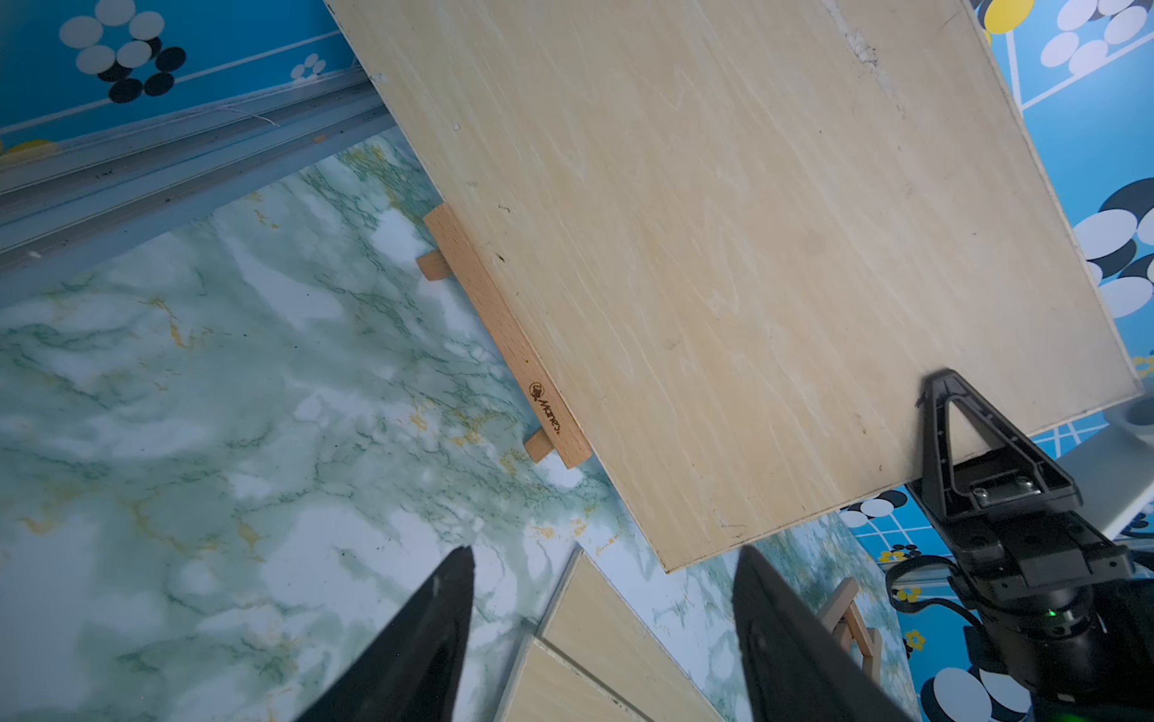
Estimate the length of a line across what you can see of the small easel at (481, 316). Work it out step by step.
True span ≈ 20.2 cm
Edge pixels: (424, 217), (570, 468)
Span in pixels = sqrt((570 - 424)^2 + (468 - 217)^2) = 290 px
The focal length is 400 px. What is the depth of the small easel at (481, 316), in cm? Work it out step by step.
Depth = focal length * true span / span in pixels = 400 * 20.2 / 290 = 27.9 cm
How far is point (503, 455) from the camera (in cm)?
30.4
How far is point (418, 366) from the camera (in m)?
0.28
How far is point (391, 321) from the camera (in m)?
0.28
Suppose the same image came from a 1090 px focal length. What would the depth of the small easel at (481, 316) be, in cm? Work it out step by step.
Depth = focal length * true span / span in pixels = 1090 * 20.2 / 290 = 75.9 cm
